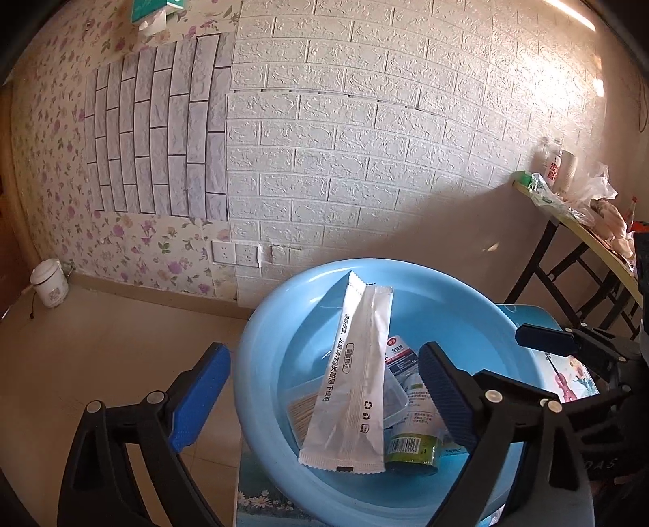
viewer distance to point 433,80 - 17.9 in
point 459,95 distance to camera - 18.5 in
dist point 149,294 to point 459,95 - 54.3 in
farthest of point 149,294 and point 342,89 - point 149,294
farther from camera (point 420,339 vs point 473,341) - point 420,339
